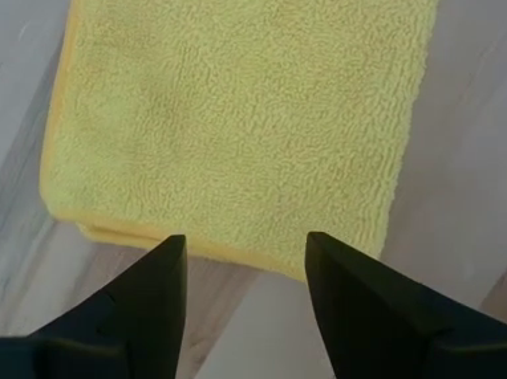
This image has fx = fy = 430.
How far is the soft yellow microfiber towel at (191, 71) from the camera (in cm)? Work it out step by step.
Actual span ≈ 15.3 cm
Edges: (64, 47), (410, 113)
Apparent span = √((410 - 64)² + (113 - 47)²) = 352 px
Depth = focal length × actual span / apparent span = 430 × 15.3 / 352 = 18.7 cm
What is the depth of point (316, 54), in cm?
18.0
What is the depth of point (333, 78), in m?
0.180
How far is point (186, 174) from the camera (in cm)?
19.4
